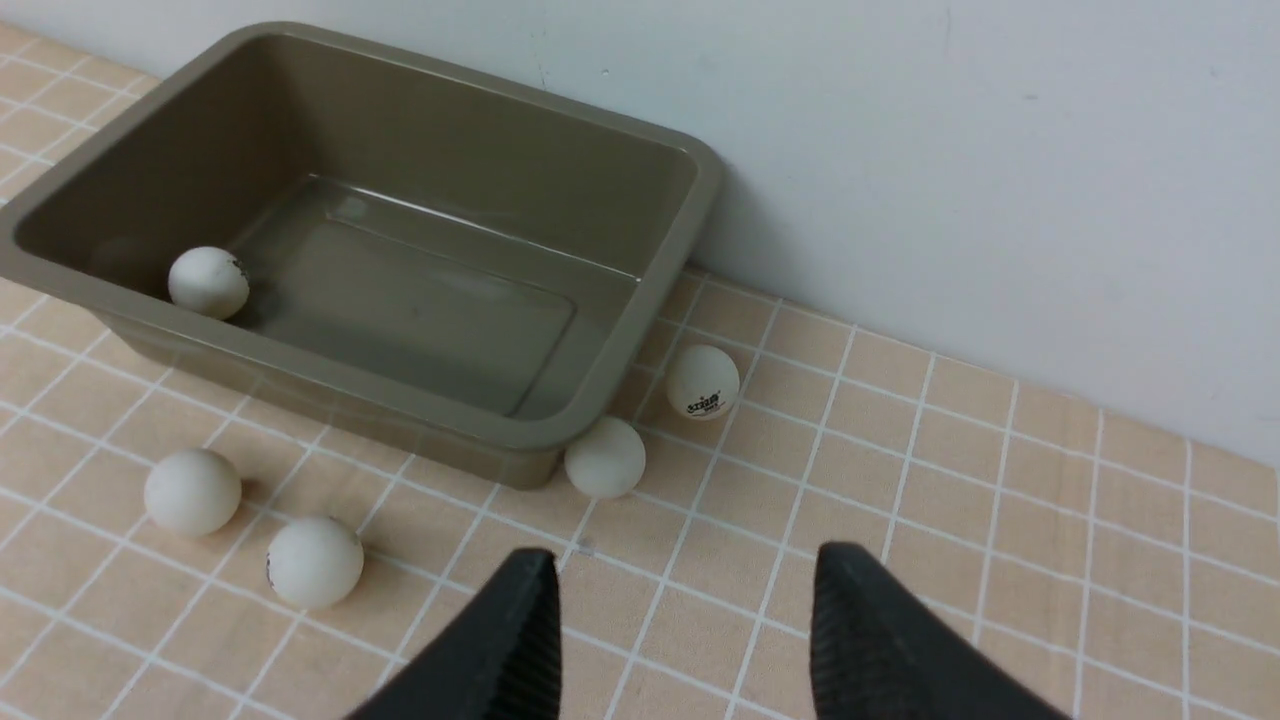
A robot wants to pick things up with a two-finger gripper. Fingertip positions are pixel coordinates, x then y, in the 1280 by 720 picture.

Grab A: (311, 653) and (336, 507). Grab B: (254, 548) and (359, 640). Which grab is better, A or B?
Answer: B

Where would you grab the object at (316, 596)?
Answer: [[250, 571], [392, 592]]

